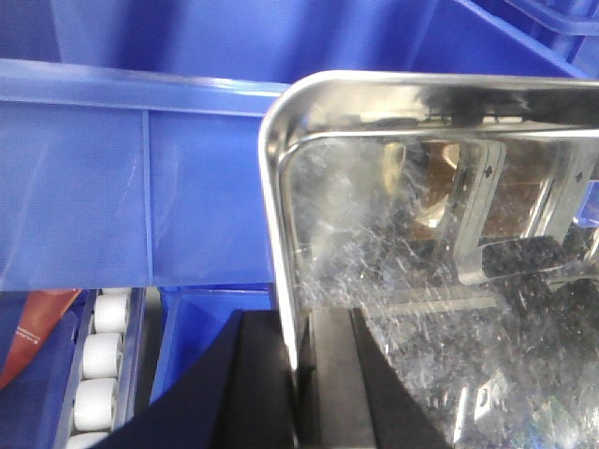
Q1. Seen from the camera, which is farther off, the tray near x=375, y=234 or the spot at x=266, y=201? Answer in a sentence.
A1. Comparing the tray near x=375, y=234 with the spot at x=266, y=201, the object at greater depth is the tray near x=375, y=234.

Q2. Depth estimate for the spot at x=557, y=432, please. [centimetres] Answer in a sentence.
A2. The spot at x=557, y=432 appears at a camera distance of 16.9 centimetres.

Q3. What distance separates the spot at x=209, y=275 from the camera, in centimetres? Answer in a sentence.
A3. Along the camera's viewing axis, the spot at x=209, y=275 is 35.2 centimetres out.

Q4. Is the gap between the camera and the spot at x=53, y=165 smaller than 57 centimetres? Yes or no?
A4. yes

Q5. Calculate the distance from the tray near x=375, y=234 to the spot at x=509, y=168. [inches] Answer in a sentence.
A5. In the real scene, the tray near x=375, y=234 and the spot at x=509, y=168 are separated by 3.1 inches, point to point.

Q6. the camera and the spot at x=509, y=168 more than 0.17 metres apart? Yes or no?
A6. yes

